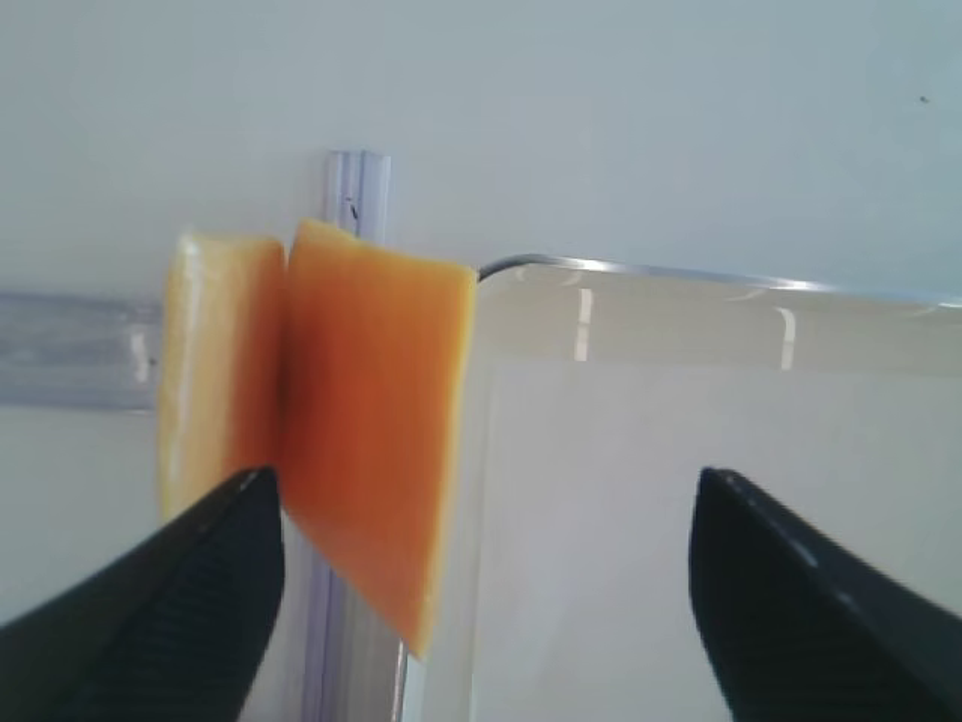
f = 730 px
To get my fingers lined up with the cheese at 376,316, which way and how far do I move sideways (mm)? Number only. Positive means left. +25
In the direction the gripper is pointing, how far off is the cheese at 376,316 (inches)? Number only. 2.2
